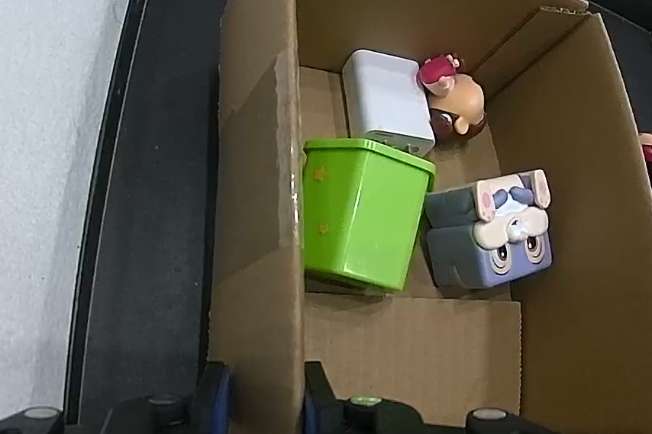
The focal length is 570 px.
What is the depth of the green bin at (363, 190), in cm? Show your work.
True span ≈ 5.0 cm
Edge pixels: (342, 278), (373, 141)
Span in pixels = sqrt((373 - 342)^2 + (278 - 141)^2) = 140 px
Distance = focal length * true span / span in pixels = 570 * 5.0 / 140 = 20.4 cm
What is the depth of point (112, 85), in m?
0.220
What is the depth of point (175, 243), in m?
0.241
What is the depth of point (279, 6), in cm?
16.5
